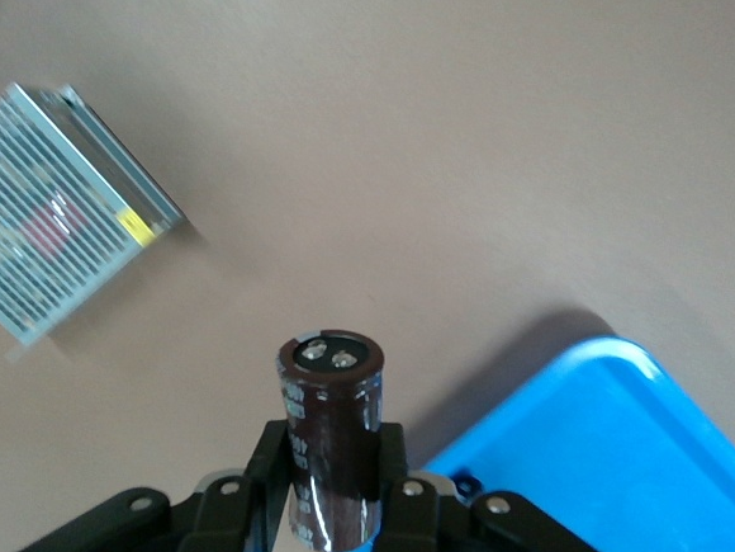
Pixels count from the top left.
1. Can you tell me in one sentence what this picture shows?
A black gripper holds a dark brown cylindrical capacitor over a plain beige surface, with a slotted metal box at the left and a bright blue plastic tray at the lower right.
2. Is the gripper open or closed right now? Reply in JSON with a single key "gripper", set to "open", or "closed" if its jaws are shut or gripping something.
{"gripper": "closed"}
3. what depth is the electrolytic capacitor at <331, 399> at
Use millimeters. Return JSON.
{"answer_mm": 127}
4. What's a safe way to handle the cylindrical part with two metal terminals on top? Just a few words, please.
Avoid touching or bridging the terminals.
